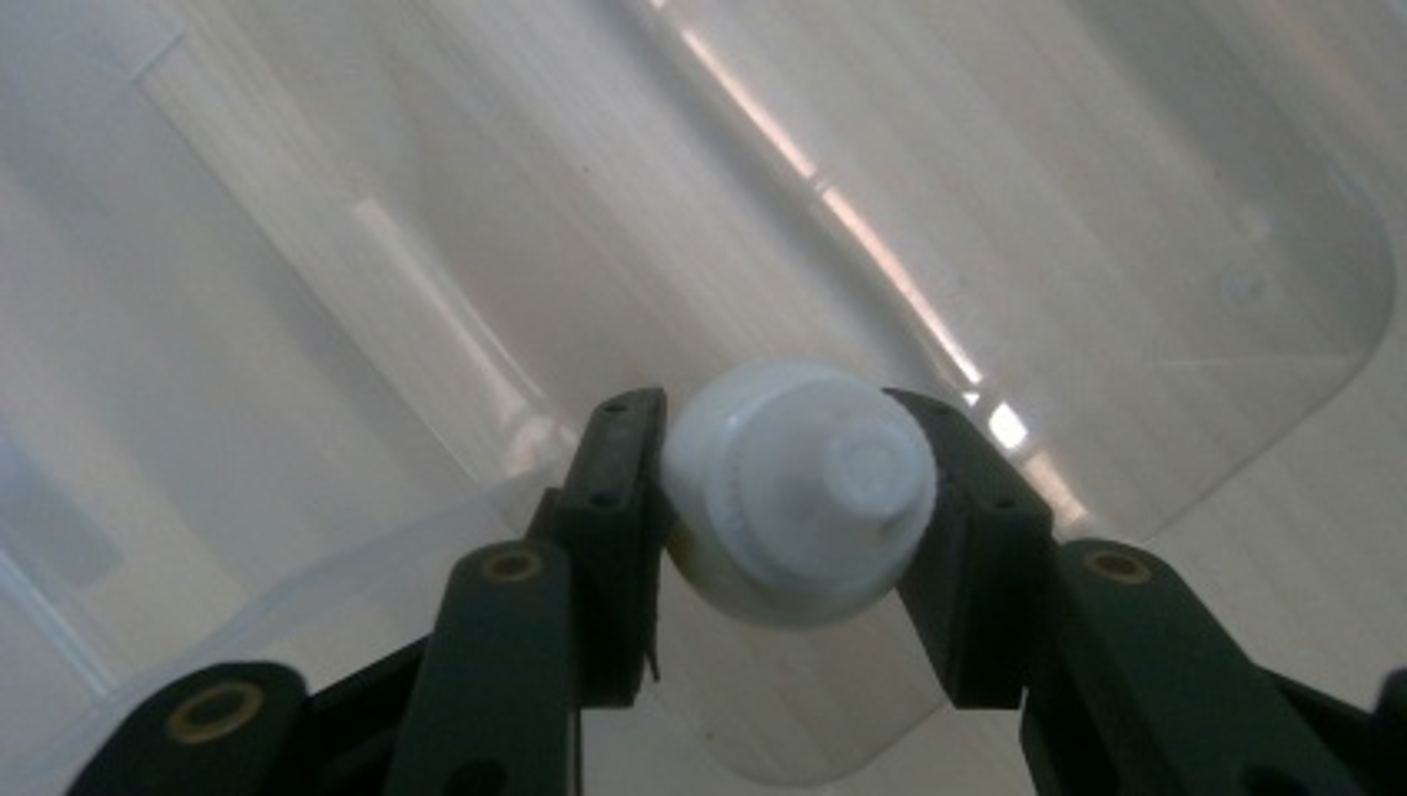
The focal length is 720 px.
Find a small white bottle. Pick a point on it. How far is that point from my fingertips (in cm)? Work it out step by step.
Where the fingertips would meet: at (759, 439), depth ≈ 11.2 cm
Small white bottle: at (798, 456), depth ≈ 7.5 cm
Forward = object depth - fingertip depth = 7.5 - 11.2 = -3.7 cm
Right of the fingertips ≈ 0.1 cm
Down from the fingertips ≈ 0.0 cm
Distance = √(forward² + right² + down²) = √((-3.7)² + 0.1² + 0.0²) = 3.7 cm
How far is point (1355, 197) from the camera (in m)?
0.15
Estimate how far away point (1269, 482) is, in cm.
15.0
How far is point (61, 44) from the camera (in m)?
0.16
